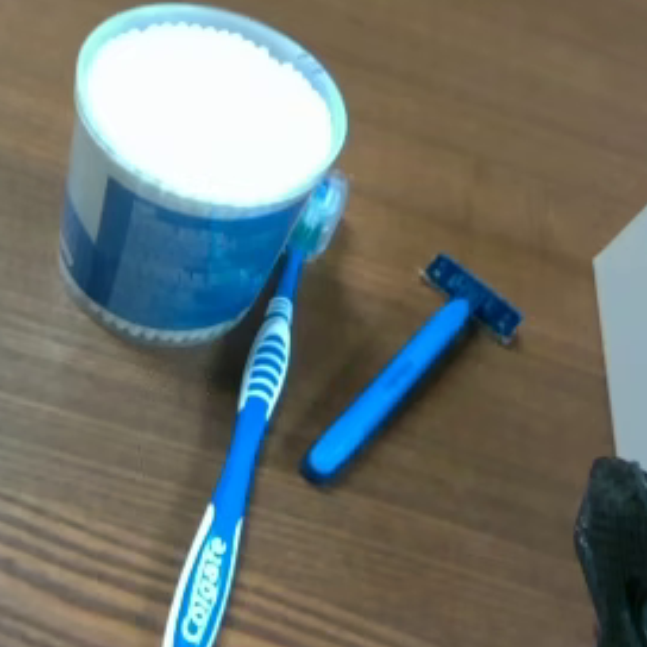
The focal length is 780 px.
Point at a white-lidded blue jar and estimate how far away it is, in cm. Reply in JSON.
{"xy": [167, 248], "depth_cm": 22.3}
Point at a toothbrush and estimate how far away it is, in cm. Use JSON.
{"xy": [203, 588], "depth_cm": 21.1}
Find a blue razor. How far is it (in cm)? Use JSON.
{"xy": [474, 305], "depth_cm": 29.8}
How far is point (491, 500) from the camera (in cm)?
25.3
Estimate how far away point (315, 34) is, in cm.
40.9
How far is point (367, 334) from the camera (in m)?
0.29
